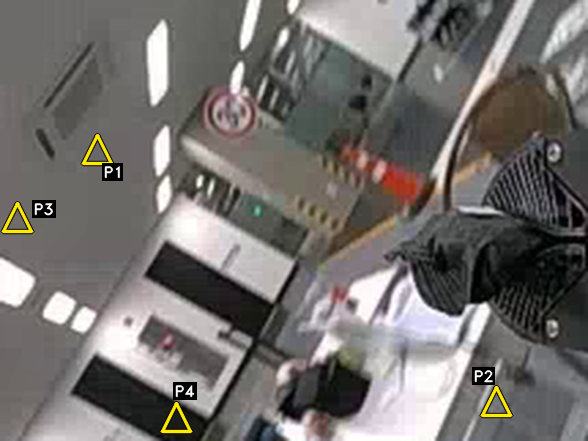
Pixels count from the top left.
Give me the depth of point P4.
approx. 931 cm
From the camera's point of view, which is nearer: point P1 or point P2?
point P2
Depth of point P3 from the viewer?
approx. 443 cm
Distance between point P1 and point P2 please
approx. 419 cm
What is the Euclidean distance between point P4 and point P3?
approx. 582 cm
